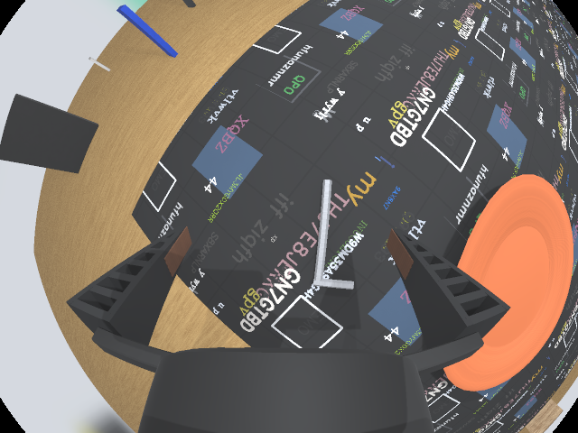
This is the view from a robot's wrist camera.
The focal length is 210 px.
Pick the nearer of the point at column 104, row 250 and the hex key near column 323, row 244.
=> The hex key near column 323, row 244
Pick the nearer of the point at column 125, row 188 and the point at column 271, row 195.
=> The point at column 271, row 195
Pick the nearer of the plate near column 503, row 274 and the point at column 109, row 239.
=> The plate near column 503, row 274
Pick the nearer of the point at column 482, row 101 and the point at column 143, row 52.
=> The point at column 482, row 101
